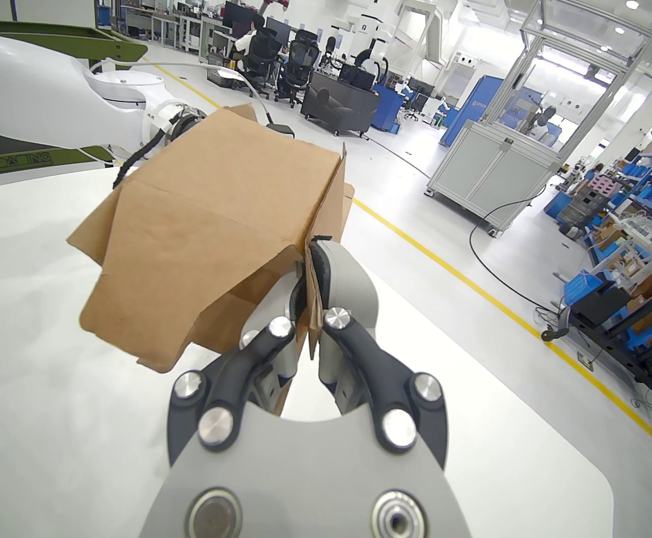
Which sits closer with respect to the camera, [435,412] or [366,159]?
[435,412]

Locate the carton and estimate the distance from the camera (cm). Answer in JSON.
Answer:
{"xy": [204, 228], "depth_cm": 10.0}

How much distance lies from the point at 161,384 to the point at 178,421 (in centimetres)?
25.7

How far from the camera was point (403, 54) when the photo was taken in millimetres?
4442

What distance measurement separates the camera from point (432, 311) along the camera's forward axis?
140.4 cm

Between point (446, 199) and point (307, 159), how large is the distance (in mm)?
3473

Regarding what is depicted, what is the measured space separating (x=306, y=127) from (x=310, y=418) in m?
3.821

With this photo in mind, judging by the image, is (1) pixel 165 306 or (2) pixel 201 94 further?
(2) pixel 201 94

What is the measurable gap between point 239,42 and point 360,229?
376.1 centimetres

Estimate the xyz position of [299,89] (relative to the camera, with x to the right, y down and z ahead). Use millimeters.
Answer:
(-239, -3009, 4158)

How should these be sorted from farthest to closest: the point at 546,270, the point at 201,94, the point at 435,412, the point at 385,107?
the point at 385,107 > the point at 201,94 > the point at 546,270 > the point at 435,412

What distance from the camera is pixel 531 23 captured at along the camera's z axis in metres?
2.085

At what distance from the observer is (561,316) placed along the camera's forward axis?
1600 millimetres

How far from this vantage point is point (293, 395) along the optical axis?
0.291 meters

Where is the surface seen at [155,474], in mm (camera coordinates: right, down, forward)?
(-142, 193, 211)

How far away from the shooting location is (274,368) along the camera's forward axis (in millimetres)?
80

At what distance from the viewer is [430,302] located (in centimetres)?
145.2

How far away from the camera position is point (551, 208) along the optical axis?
4.193m
